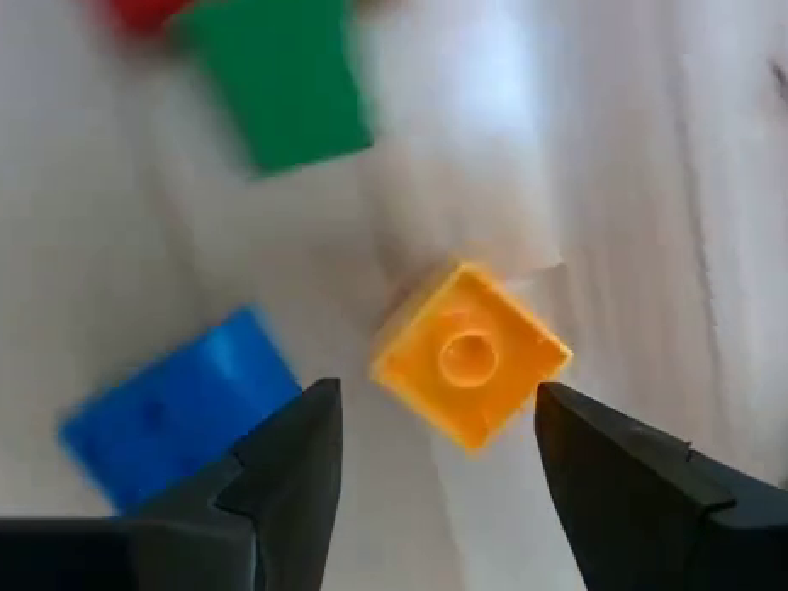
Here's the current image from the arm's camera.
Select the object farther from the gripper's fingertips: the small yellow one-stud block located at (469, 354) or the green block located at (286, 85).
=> the green block
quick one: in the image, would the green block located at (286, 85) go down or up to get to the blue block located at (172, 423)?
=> down
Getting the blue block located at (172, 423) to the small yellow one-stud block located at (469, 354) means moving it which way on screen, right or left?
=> right
